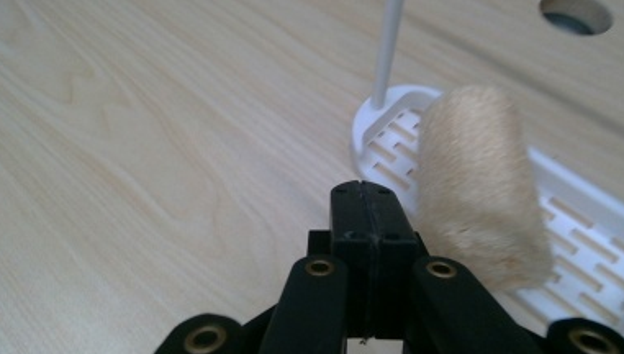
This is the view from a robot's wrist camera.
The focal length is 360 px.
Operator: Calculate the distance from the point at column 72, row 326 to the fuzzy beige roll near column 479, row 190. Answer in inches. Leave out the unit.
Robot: 7.1
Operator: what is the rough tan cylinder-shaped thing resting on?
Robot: it's resting on the white slotted rack.
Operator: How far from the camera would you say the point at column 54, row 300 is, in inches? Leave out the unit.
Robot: 6.5
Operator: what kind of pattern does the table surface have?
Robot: light wood grain
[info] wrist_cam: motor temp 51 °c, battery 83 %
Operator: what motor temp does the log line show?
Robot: 51 °c
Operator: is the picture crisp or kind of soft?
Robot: it's kind of soft and a bit grainy, not very crisp.
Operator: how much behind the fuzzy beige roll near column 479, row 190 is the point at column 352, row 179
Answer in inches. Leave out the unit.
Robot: 2.5
